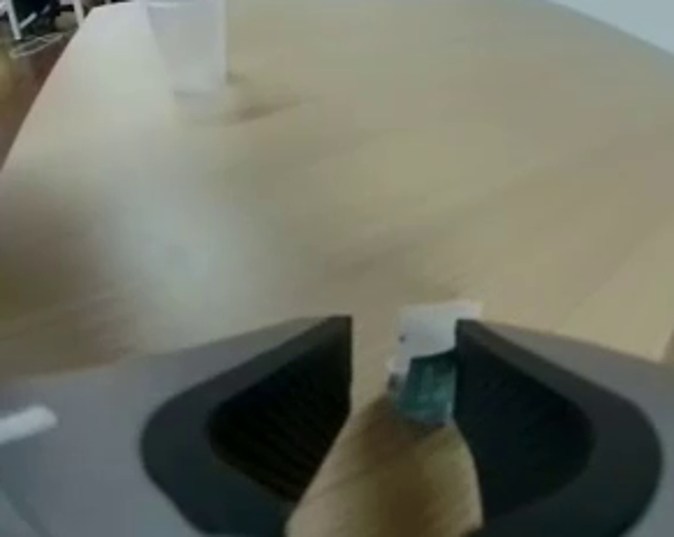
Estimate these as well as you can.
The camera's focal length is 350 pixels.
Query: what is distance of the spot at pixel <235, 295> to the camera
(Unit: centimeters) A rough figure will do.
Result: 16 cm
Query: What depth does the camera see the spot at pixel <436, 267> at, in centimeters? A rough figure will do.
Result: 17 cm
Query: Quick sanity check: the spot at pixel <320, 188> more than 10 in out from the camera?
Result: no
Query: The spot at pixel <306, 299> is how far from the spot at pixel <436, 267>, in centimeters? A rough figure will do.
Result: 6 cm
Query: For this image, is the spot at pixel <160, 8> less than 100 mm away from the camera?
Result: no
